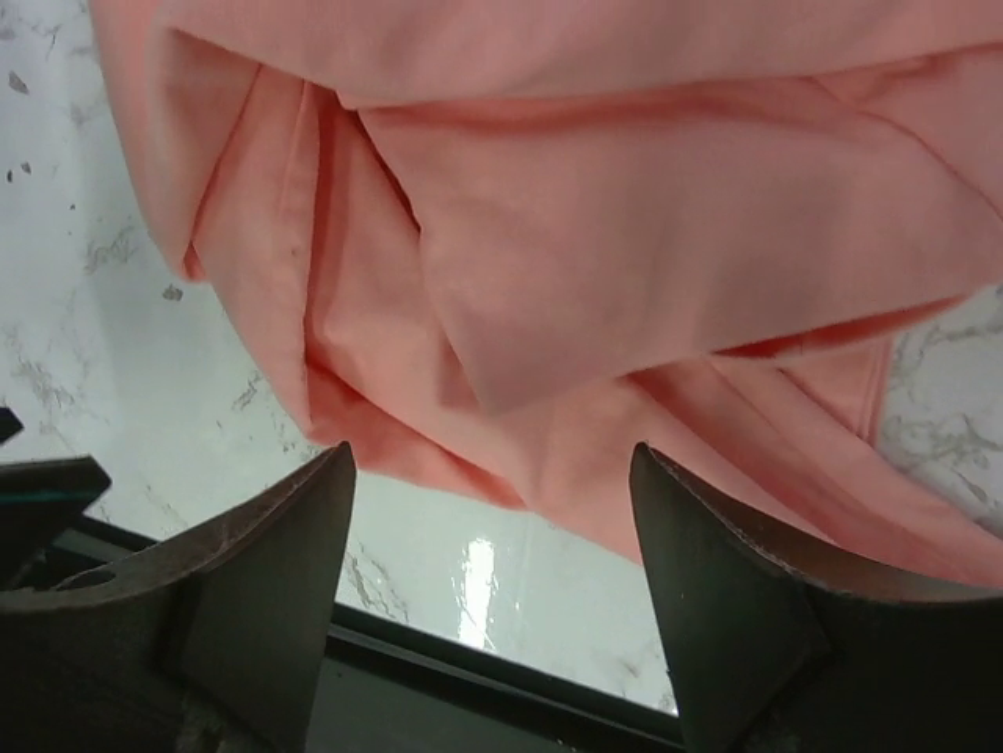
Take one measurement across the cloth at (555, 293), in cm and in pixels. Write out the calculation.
True size ≈ 22.3 cm
Endpoints: (218, 293), (970, 293)
Apparent size = 970 - 218 = 752 px
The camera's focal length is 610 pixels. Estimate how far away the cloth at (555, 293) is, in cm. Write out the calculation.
Depth = focal length · true size / apparent size = 610 · 22.3 / 752 = 18.1 cm
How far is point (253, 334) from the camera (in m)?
0.200
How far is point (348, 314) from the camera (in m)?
0.195
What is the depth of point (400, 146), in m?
0.179
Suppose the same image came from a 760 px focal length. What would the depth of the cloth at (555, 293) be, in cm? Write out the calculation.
Depth = focal length · true size / apparent size = 760 · 22.3 / 752 = 22.5 cm
